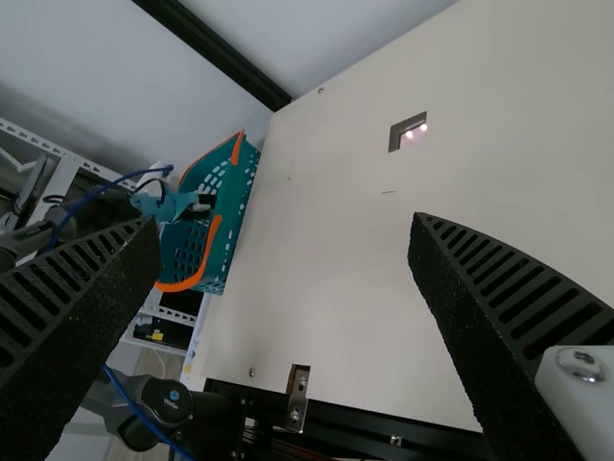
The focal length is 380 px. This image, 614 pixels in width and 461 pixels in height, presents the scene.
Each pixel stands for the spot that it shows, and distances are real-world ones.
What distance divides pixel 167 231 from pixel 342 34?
618 mm

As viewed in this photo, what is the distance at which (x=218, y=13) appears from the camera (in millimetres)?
743

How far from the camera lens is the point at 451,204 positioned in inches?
17.82

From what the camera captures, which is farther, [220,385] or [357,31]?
[357,31]

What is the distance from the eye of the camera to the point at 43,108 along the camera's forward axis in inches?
45.20

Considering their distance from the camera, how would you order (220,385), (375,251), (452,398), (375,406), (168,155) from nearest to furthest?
(452,398) < (375,406) < (375,251) < (220,385) < (168,155)

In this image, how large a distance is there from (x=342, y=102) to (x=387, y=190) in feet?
0.85

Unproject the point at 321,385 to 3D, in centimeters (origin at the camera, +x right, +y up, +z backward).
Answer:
(1.8, -20.0, -48.3)

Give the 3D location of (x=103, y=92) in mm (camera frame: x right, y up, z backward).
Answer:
(-567, 381, -1035)

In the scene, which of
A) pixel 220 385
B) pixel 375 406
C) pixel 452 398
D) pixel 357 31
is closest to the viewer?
pixel 452 398

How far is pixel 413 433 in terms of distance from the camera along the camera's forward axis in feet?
1.25

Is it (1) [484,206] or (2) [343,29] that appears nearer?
(1) [484,206]

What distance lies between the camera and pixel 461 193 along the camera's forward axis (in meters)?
0.45

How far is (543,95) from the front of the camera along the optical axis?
42.2cm

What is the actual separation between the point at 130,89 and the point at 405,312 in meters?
0.94

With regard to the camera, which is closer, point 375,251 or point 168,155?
point 375,251

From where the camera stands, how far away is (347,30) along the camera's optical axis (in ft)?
2.38

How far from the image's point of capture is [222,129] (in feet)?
3.58

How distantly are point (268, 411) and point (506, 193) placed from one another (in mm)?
427

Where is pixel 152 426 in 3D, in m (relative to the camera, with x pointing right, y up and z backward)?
(-0.182, -0.230, -0.435)

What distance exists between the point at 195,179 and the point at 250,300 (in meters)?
0.50

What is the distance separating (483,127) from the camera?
463 mm

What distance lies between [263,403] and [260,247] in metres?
0.28
